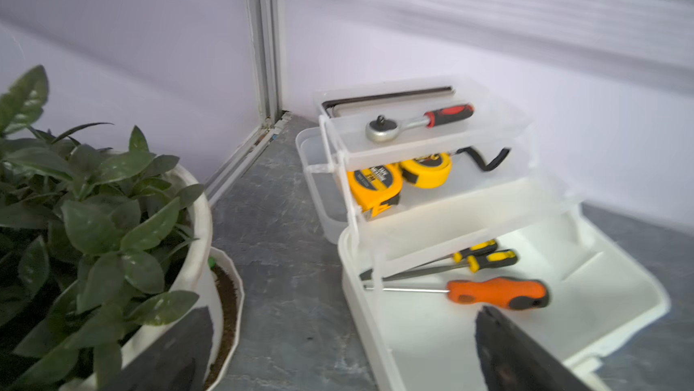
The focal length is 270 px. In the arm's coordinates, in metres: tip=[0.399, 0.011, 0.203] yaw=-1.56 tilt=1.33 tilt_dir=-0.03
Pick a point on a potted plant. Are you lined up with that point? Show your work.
Potted plant: at (71, 224)
Where the gripper would land, going straight down: below the picture
Gap right in the picture: about -0.103 m
Gap up in the picture: about 0.027 m
Picture right, in the arm's axes = (cos(yaw), sin(yaw)) = (cos(-1.56), sin(-1.56)) = (0.011, -1.000)
Picture up, in the arm's axes = (-sin(yaw), cos(yaw)) = (1.000, 0.011)
Move = gap right * picture right + gap up * picture up = -0.103 * (0.011, -1.000) + 0.027 * (1.000, 0.011) = (0.026, 0.103) m
New position = tip + move = (0.399, 0.011) + (0.026, 0.103) = (0.425, 0.114) m
Length of the move = sqrt(0.026^2 + 0.103^2) = 0.106 m
Lined up (within 0.02 m)? 0.106 >= 0.02, so no
